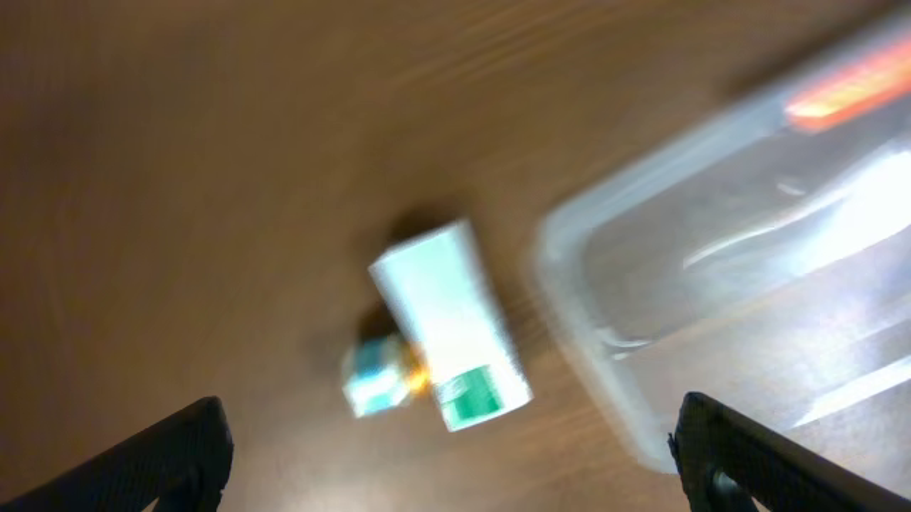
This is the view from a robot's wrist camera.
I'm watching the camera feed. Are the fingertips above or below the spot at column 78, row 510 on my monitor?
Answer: above
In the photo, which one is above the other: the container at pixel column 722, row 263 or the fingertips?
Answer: the container at pixel column 722, row 263
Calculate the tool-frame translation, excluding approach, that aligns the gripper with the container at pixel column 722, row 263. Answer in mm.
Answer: right 169 mm; down 61 mm
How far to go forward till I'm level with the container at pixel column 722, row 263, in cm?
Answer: about 19.1 cm
